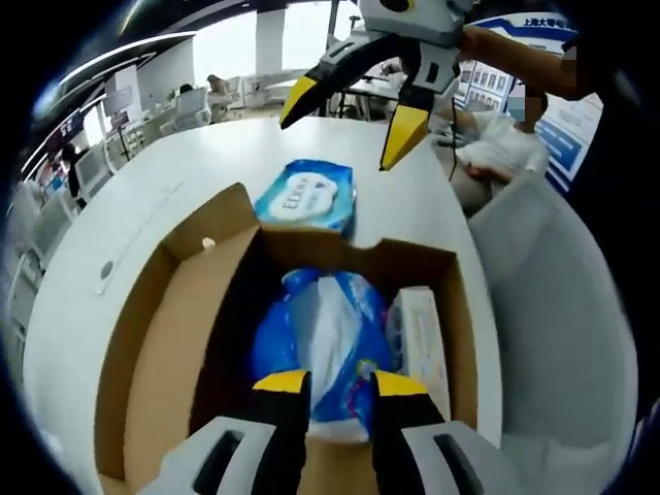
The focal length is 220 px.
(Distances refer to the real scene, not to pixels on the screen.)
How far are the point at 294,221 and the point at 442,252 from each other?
0.159m

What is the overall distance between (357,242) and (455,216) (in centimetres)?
19.4

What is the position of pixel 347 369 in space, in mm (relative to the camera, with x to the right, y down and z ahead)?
(4, 64, 134)

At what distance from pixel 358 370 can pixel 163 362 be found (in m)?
0.149

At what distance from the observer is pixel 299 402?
2.98 inches

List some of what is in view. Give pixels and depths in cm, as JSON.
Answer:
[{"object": "blue wet wipes pack", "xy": [304, 197], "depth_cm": 26.0}, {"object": "small white carton", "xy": [422, 334], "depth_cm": 14.0}, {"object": "brown shoe box", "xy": [454, 309], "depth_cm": 14.3}]

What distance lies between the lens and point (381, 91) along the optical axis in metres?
0.713

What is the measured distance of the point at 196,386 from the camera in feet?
0.281

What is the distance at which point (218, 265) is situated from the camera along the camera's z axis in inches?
5.88

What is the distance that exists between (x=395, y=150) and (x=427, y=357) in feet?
0.443

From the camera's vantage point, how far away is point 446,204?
34.7 cm

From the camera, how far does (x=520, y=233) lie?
232mm

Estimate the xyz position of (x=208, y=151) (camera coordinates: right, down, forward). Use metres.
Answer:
(-0.358, -0.327, 0.442)

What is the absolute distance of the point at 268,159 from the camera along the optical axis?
0.399m

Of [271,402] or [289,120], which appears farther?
[289,120]

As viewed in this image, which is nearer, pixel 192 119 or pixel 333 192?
pixel 333 192

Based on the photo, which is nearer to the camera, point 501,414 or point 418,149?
point 501,414

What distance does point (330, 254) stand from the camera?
16.8 cm
